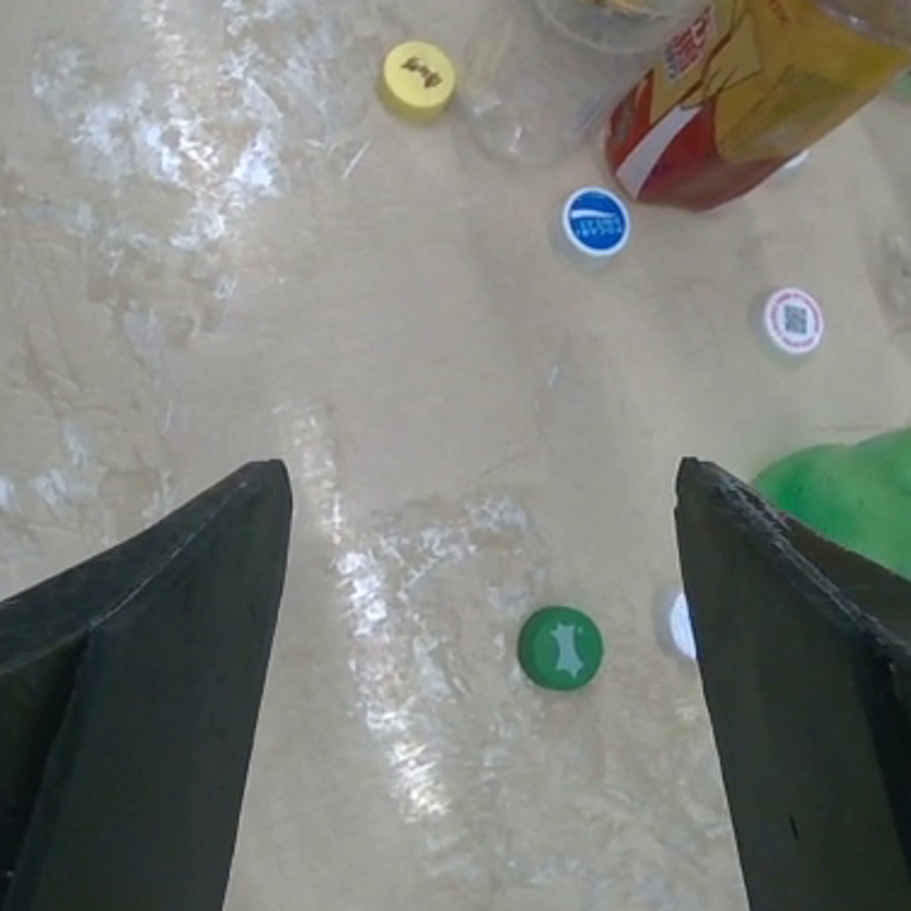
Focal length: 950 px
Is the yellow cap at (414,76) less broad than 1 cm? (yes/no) no
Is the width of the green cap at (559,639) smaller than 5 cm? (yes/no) yes
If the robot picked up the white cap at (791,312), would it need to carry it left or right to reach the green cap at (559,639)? left
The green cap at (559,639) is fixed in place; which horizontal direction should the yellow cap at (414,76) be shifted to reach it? right
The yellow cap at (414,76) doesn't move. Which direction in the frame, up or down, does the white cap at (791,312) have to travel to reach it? up
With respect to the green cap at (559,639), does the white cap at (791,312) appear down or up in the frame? up
